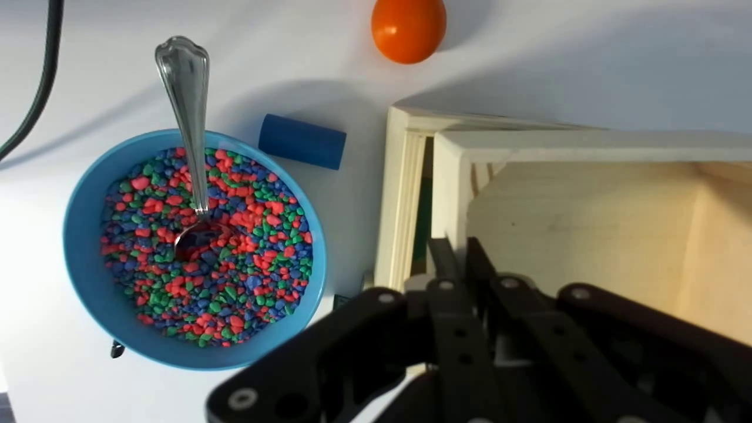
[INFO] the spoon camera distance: 9in
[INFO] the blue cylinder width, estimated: 1in
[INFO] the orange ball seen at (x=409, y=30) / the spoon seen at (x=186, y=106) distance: 6in
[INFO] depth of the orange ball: 11in
